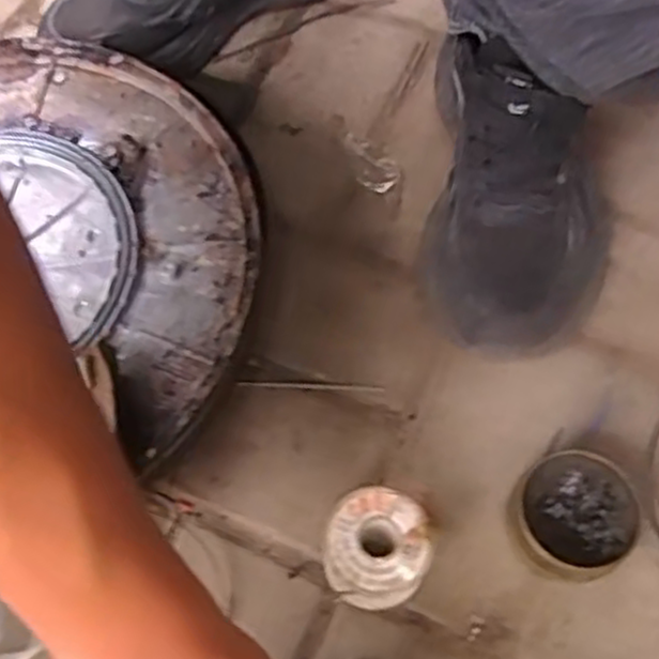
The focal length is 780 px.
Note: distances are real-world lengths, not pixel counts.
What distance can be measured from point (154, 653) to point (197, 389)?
159mm

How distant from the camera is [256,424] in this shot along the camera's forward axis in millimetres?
472

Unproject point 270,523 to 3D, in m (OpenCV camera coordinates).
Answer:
(-0.034, 0.112, 0.440)

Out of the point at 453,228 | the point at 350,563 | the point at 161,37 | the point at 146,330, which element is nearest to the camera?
the point at 350,563

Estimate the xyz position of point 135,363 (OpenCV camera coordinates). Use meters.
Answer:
(-0.104, 0.019, 0.415)

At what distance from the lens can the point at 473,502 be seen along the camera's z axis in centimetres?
44.1

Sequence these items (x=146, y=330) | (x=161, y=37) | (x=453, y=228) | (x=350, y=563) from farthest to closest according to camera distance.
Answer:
(x=161, y=37), (x=453, y=228), (x=146, y=330), (x=350, y=563)

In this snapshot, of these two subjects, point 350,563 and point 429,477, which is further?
point 429,477

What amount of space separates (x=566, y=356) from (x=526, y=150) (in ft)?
0.42

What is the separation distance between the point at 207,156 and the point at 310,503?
0.21 meters

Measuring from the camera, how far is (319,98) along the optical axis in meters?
0.58

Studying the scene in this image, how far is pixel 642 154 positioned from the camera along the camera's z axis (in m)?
0.56

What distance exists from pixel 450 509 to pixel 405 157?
25.4 cm

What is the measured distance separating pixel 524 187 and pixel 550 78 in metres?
0.06

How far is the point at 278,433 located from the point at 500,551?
0.14 m

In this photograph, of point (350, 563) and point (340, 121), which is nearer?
point (350, 563)

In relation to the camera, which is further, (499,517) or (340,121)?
(340,121)

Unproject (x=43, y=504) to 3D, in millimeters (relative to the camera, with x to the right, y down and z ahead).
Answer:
(-90, 55, 239)

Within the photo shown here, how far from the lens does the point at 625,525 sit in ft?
1.35

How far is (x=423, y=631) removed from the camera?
0.41 metres

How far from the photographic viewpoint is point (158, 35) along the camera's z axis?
0.56m

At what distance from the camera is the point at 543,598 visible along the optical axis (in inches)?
16.55

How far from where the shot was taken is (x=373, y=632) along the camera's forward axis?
1.347 feet
